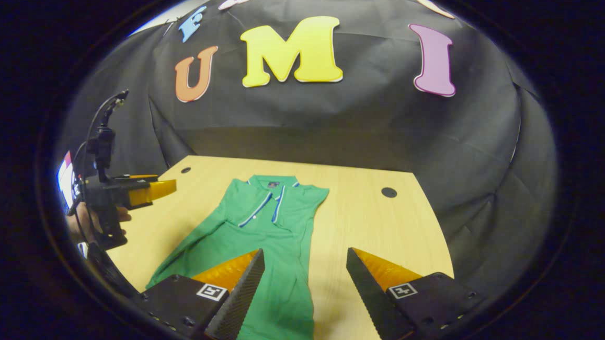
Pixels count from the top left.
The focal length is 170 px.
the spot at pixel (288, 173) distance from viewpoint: 0.63 m.
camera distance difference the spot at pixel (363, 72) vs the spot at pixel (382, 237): 0.05 m.
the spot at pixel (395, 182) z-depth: 0.55 m.
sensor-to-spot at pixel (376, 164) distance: 0.61 m.
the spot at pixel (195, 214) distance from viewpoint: 0.41 m.
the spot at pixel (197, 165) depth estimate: 0.70 m.
